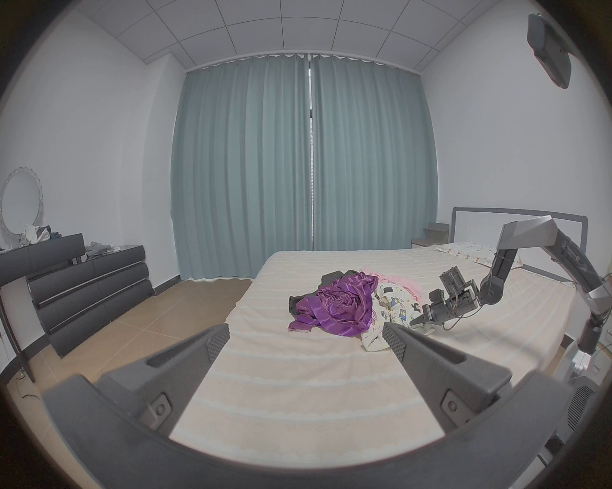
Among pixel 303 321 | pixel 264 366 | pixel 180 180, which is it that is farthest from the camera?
pixel 180 180

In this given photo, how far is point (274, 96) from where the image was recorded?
144.0cm

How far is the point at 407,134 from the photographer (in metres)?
1.564

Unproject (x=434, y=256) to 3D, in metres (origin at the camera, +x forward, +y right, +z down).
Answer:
(1.160, 1.087, 0.098)

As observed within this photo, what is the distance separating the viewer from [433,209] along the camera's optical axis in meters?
1.763

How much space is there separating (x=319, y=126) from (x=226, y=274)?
1.980m

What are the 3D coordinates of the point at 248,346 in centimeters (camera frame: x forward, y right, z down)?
(37.8, -14.6, 26.8)

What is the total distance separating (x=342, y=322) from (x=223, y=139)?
2.015 meters

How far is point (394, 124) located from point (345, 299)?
2.147 metres

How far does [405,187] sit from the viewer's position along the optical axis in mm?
1697

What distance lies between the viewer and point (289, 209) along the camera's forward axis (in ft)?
5.519

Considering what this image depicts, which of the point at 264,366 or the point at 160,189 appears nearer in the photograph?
the point at 264,366

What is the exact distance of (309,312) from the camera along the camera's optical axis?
49.2cm

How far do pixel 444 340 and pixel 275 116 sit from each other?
2132mm

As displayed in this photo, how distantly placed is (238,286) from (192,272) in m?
0.681

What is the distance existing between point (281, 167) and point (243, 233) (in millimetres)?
811

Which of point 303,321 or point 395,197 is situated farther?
point 395,197

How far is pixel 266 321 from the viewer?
49.4 cm

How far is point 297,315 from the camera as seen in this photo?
0.500 metres

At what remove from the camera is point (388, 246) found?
1.813 meters

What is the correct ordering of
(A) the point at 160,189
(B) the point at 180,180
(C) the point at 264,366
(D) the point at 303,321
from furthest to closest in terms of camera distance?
(B) the point at 180,180
(A) the point at 160,189
(D) the point at 303,321
(C) the point at 264,366

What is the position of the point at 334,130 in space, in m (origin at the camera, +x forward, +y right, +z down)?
(1.543, 0.321, -1.236)
